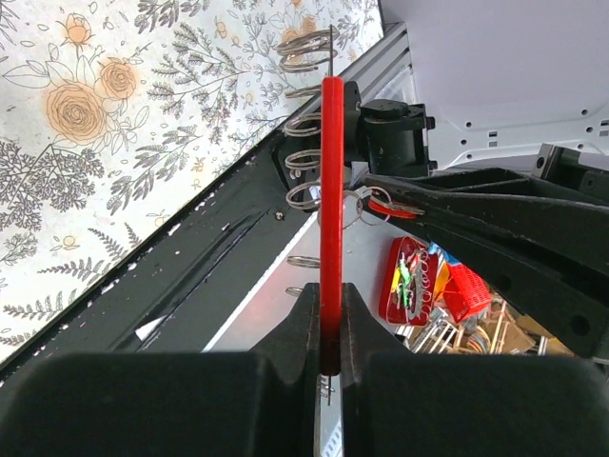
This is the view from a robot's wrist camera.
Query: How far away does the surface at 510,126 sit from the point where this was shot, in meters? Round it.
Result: 0.40 meters.
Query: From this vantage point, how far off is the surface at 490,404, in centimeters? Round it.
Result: Close to 3 centimeters.
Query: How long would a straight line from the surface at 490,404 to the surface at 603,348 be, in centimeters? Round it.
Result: They're about 13 centimeters apart.
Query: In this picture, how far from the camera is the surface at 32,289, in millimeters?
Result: The surface at 32,289 sits about 291 millimeters away.
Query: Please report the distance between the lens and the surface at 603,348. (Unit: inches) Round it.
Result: Approximately 5 inches.
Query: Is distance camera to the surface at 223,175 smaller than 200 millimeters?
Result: no
